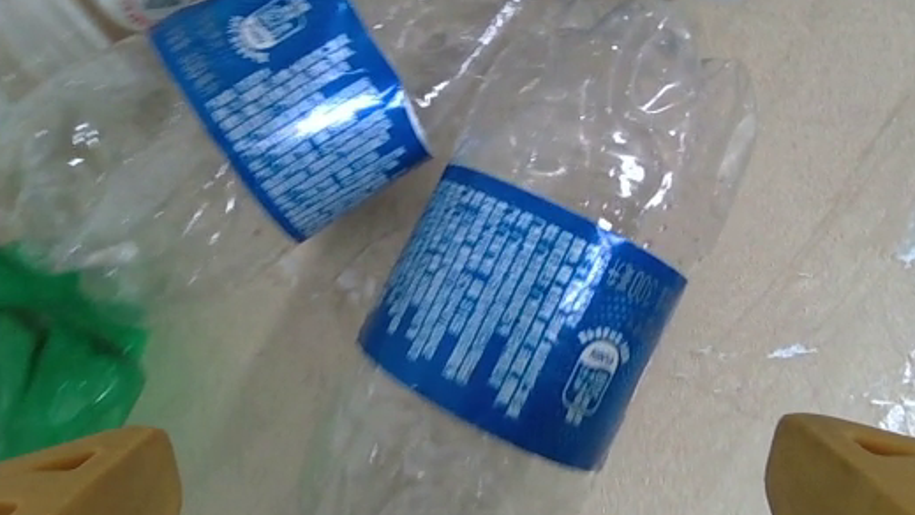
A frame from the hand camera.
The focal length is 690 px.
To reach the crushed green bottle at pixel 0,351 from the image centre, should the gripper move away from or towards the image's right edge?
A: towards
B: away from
B
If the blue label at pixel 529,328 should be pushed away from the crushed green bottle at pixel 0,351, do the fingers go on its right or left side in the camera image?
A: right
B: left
B
